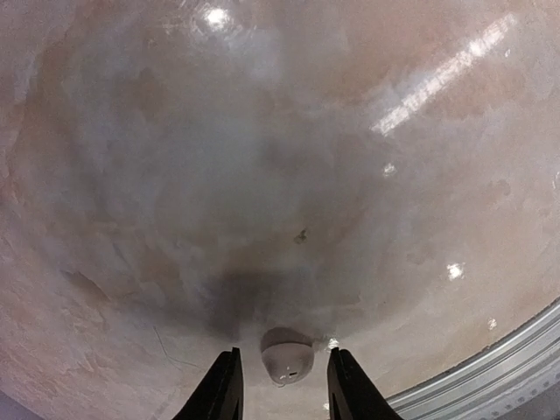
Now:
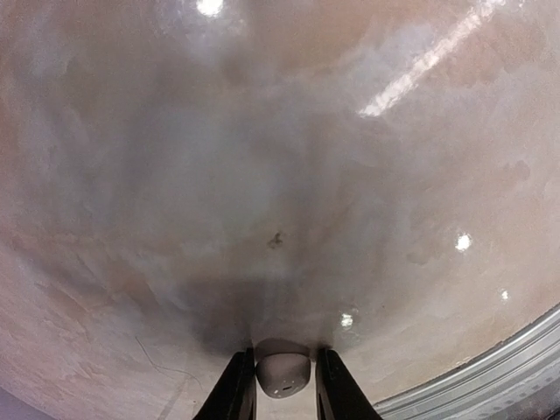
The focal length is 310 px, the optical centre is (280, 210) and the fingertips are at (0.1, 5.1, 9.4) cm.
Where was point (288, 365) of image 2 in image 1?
[293, 353]
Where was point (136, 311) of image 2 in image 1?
[161, 301]
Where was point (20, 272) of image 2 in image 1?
[46, 259]
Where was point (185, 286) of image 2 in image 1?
[213, 276]
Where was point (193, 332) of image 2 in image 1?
[210, 323]
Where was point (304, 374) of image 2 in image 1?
[307, 362]
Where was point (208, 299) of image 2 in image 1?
[231, 290]
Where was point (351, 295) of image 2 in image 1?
[357, 290]
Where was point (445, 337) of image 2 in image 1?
[437, 337]
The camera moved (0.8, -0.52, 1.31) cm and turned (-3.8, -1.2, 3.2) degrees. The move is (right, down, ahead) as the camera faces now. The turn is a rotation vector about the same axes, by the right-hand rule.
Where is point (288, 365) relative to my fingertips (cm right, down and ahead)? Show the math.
Same point in image 1: (293, 353)
Lens distortion: large, but it has little effect on this depth
Without the rotation = (293, 353) rotated by (3.8, 1.2, -3.2) degrees = (306, 328)
Disparity in y = 328 - 365 = -37 px
Pixels from centre = 328 - 210 = 118 px
Depth = (focal length * move down - pixels from centre * move ahead) / disparity = (310 * (-0.52) - 118 * 1.31) / (-37) = (-161.2 - 154.58) / (-37) = -315.78 / (-37) = 8.5 cm
Right of the camera ~ 0.2 cm
Down from the camera ~ 4.7 cm
Offset = (right, down, depth) - fingertips = (0.2, 4.7, 8.5) - (0.1, 5.1, 9.4) = (0.1, -0.4, -0.9) cm
Would the fingertips close on that exact spot? yes
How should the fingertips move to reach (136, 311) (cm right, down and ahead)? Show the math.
Same point in image 1: (161, 301)
Lens distortion: too large to triangulate
Depth by eye ~ 8.4 cm
Right of the camera ~ -4.4 cm
Down from the camera ~ 3.1 cm
Offset = (right, down, depth) - fingertips = (-4.4, 3.1, 8.4) - (0.1, 5.1, 9.4) = (-4.5, -2.0, -1.0) cm
Would the fingertips close on that exact spot? no
